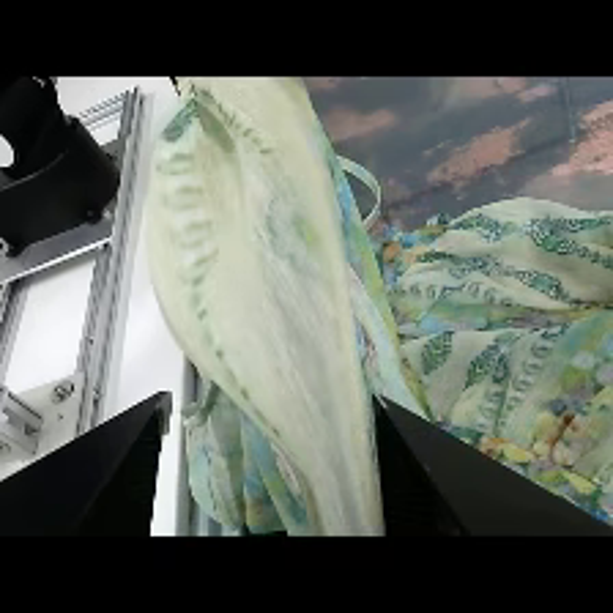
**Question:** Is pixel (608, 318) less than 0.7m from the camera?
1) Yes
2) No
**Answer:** 1

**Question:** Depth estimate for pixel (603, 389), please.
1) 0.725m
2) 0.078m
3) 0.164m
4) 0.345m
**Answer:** 4

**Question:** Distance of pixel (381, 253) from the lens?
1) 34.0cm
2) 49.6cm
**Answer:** 2

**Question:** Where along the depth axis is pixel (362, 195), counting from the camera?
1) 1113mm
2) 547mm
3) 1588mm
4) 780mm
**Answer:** 2

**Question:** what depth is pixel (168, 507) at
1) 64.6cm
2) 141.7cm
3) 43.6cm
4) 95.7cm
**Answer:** 3

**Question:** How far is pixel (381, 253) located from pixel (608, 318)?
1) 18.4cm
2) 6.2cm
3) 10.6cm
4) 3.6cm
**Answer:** 1

